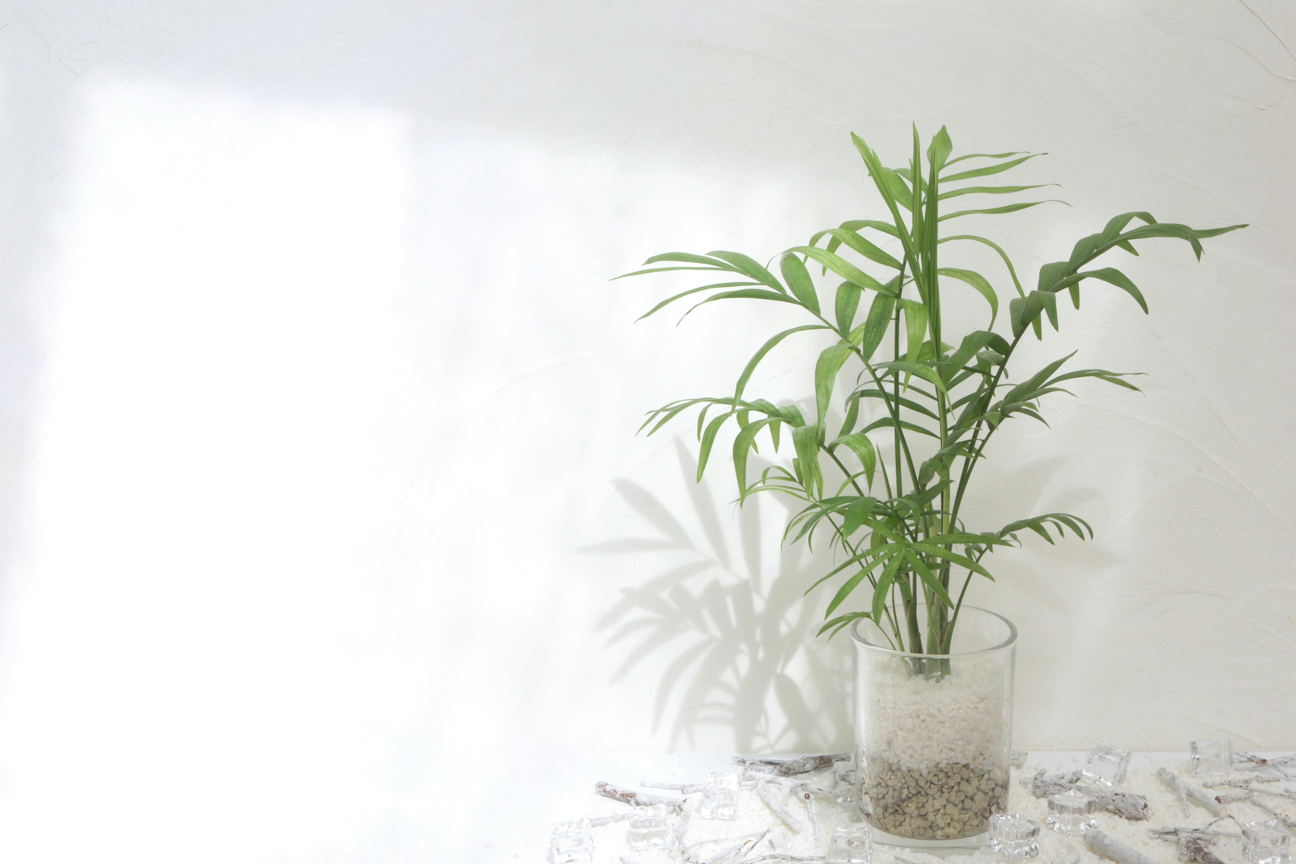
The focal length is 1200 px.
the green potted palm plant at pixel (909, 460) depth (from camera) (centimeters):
60.1
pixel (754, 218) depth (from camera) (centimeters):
70.0
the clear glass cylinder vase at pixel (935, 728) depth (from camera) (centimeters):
60.0
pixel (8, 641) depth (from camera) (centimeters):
71.0
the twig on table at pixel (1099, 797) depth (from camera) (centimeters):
67.2
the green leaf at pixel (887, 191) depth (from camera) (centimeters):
55.0
